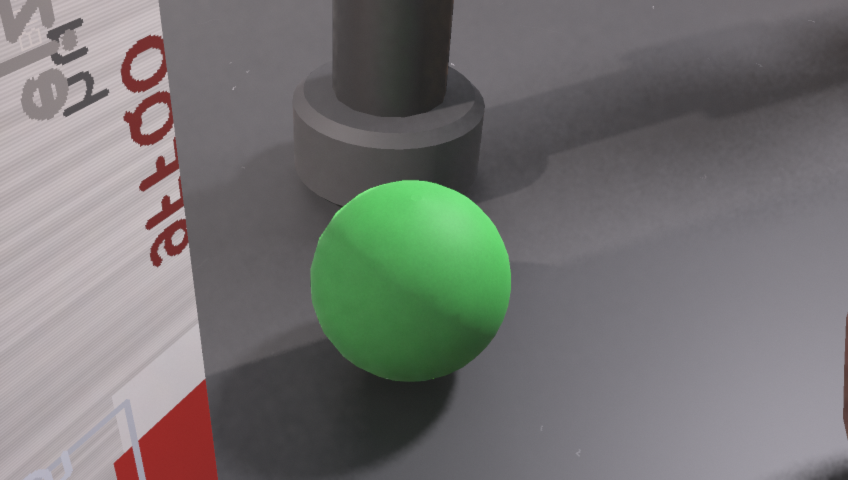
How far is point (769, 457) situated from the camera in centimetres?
24.5

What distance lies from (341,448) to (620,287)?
0.12 metres

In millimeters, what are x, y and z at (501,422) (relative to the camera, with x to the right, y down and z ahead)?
(22, 51, 249)

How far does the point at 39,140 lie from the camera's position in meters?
0.13

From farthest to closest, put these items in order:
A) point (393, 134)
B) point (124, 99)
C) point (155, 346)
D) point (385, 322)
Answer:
point (393, 134) > point (385, 322) > point (155, 346) > point (124, 99)

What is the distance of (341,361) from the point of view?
26.4cm

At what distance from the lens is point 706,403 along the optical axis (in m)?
0.26

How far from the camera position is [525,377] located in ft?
0.86

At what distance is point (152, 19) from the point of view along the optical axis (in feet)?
0.47

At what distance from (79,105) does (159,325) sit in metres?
0.05

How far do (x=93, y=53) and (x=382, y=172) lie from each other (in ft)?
0.58

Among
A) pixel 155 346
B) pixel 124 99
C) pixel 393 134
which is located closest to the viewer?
pixel 124 99

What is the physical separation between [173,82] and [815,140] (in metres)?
0.29

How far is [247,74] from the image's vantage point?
407mm

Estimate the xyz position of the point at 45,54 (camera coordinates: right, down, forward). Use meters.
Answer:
(-0.054, -0.026, 0.127)

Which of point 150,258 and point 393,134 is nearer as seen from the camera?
point 150,258

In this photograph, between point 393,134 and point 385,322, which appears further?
point 393,134

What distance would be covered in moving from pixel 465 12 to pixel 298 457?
1.018 feet

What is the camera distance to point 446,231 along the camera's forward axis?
229mm

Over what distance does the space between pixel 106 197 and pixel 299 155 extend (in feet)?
0.60

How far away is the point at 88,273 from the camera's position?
0.15 meters

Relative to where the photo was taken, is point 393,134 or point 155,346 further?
point 393,134

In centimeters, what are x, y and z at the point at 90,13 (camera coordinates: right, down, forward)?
(-4.9, -3.4, 13.1)
